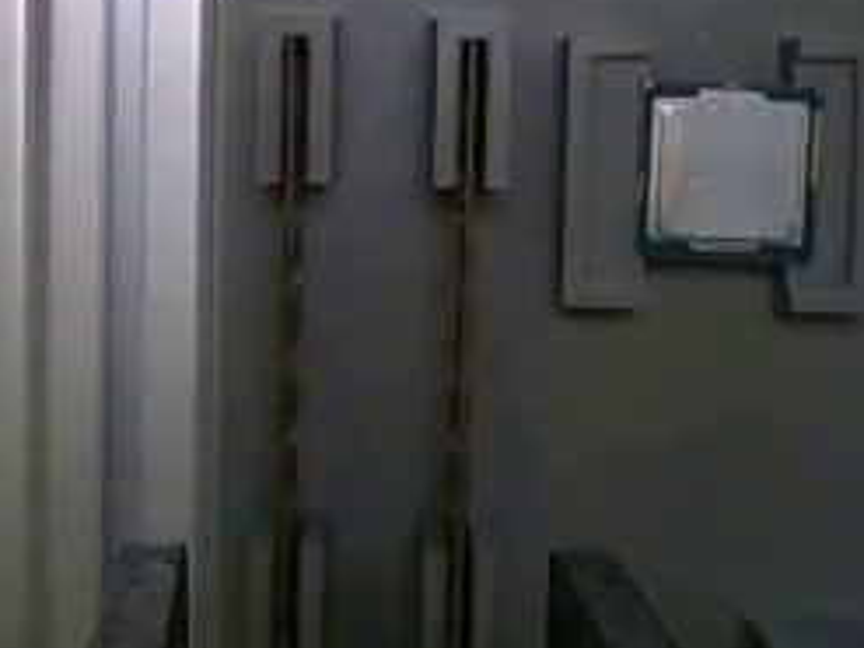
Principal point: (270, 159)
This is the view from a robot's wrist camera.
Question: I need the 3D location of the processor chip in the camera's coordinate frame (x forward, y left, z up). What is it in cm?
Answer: [28.4, -9.4, 0.3]

